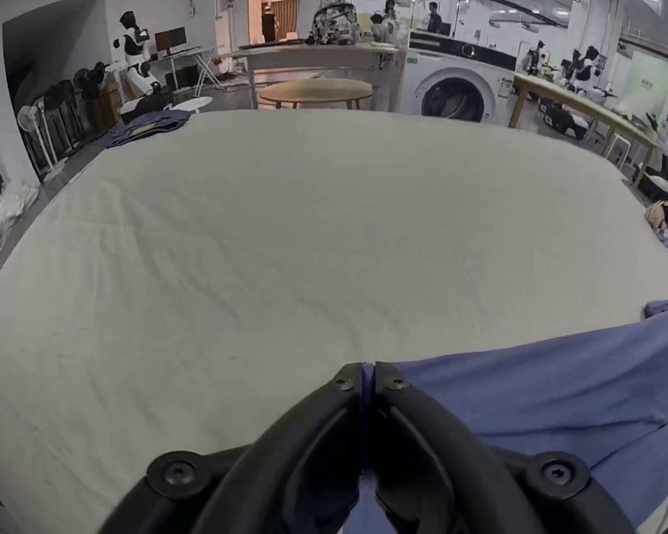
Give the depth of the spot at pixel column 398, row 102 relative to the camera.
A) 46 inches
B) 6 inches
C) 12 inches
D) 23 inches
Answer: A
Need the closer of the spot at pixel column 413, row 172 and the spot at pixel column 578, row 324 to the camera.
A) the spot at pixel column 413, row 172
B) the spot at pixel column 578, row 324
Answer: B
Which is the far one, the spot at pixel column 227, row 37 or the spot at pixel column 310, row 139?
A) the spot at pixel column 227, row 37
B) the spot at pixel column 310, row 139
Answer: A
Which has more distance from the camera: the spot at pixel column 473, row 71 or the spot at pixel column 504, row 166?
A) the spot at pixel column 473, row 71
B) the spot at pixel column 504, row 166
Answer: A
